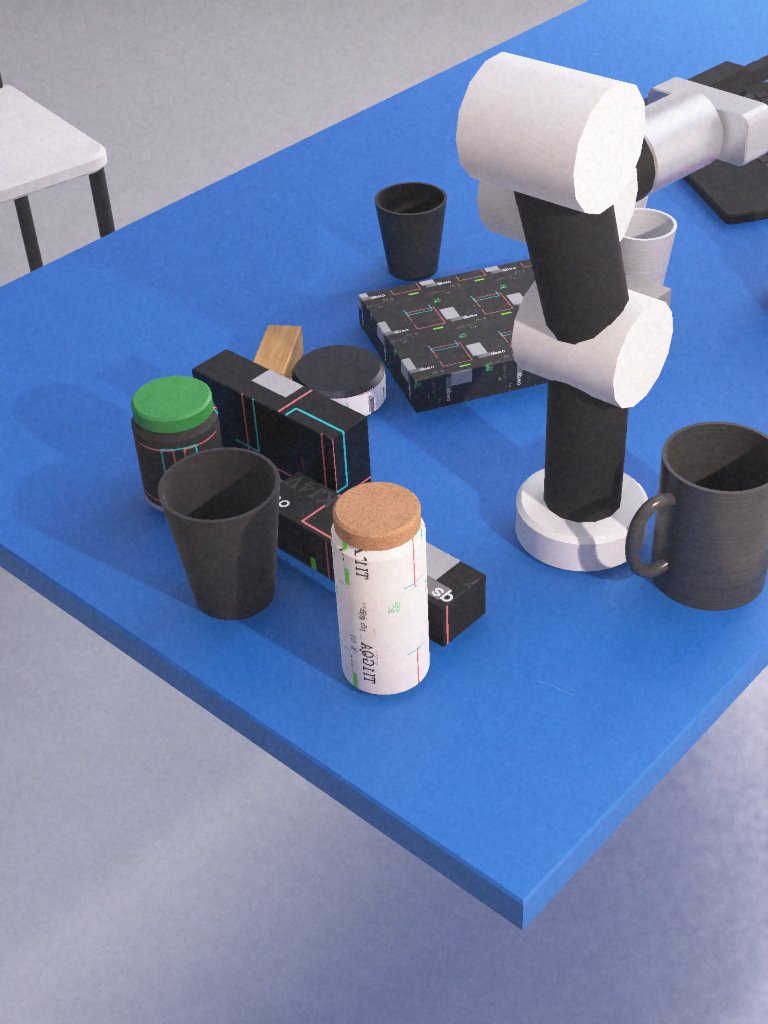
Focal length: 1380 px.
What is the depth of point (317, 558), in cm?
107.8
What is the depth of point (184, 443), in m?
1.10
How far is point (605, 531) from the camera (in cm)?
105.8
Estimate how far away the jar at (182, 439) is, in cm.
109.1
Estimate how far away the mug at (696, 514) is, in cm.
102.9
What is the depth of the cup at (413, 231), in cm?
140.3
